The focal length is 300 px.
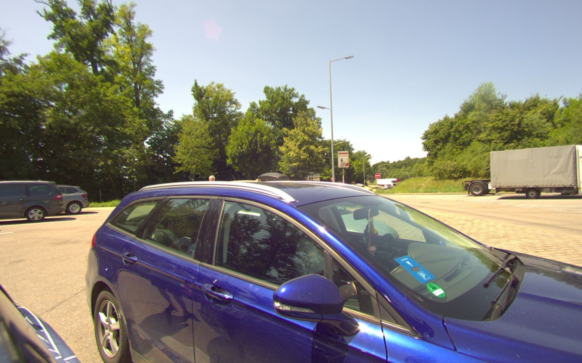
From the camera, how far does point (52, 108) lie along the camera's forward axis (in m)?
24.5

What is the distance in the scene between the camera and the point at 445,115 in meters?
48.4

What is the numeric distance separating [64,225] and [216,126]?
3306cm

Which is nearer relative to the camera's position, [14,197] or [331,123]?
[14,197]

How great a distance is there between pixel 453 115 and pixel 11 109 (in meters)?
54.7

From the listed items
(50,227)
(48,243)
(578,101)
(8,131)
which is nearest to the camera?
(48,243)

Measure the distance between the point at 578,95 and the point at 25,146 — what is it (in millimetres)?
54561

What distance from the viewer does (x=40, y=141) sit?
2422 centimetres

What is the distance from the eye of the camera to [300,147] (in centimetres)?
2457

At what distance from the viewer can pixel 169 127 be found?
129ft

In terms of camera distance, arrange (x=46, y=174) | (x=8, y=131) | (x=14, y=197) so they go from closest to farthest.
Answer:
(x=14, y=197), (x=8, y=131), (x=46, y=174)

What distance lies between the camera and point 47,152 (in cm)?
2395

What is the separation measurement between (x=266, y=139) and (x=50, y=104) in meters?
20.1

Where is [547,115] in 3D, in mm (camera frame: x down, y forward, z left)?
(-8152, 38727, -32303)

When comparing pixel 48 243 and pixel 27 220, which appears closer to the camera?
pixel 48 243

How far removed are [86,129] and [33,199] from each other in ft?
46.2

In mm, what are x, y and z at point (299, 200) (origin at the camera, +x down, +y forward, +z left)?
(152, 2513, -69)

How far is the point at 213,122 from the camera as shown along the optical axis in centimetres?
4329

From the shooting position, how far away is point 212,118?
4698 cm

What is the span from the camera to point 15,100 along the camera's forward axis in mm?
20650

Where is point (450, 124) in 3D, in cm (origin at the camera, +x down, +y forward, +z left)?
(-854, 4714, -2458)

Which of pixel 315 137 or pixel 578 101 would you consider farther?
pixel 578 101

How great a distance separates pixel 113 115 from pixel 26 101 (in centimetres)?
634
